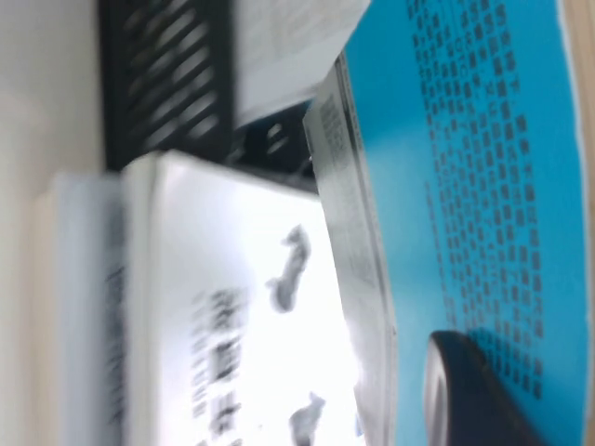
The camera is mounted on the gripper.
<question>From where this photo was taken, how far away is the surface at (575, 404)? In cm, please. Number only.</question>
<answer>7</answer>
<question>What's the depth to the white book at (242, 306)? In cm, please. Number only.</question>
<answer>34</answer>
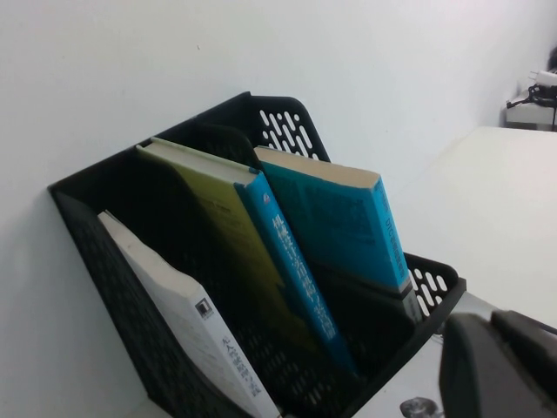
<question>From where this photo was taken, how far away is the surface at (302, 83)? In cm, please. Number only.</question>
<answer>67</answer>
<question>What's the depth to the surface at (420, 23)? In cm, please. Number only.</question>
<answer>83</answer>
